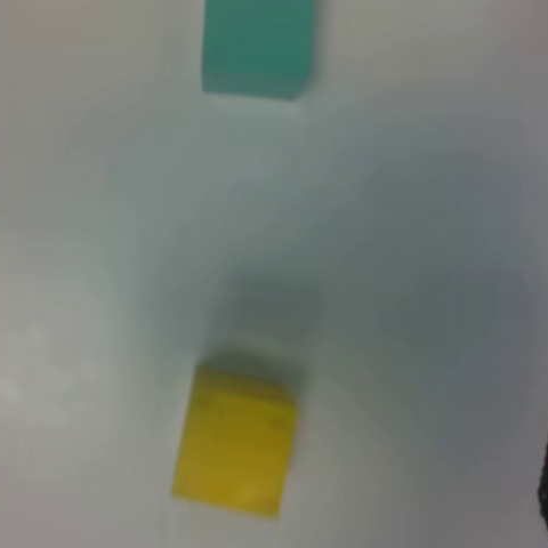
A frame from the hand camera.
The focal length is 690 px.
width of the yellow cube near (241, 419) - 3.8 cm
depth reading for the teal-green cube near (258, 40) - 24.6 cm
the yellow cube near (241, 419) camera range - 24.4 cm
